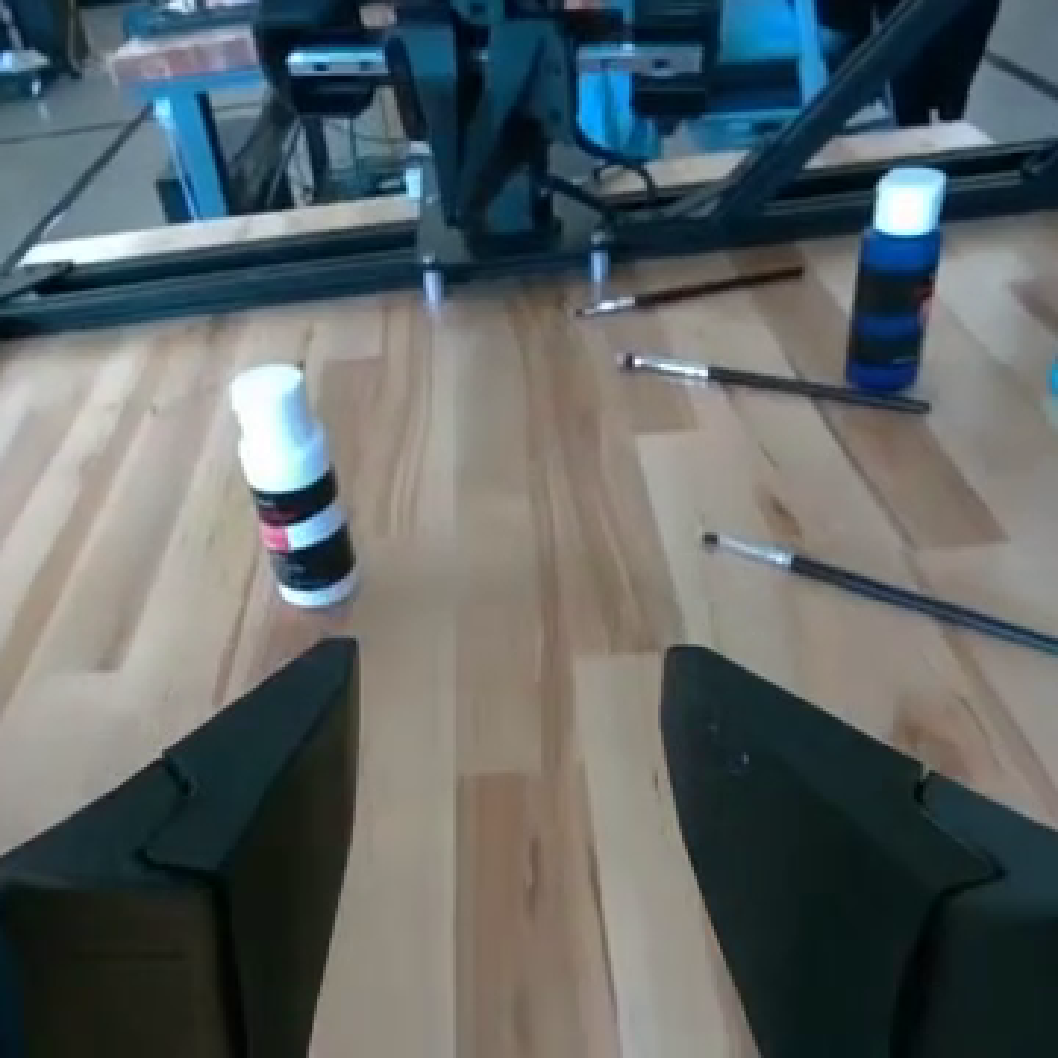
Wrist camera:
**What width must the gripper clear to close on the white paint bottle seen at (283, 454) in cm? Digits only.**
3.1

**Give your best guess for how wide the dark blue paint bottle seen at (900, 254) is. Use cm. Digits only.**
3.2

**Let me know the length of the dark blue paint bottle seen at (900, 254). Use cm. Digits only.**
10.0

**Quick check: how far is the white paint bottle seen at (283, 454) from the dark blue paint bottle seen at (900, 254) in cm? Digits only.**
29.0

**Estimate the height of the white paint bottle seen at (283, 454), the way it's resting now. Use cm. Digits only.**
9.9

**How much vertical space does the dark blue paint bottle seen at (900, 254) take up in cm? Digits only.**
9.7

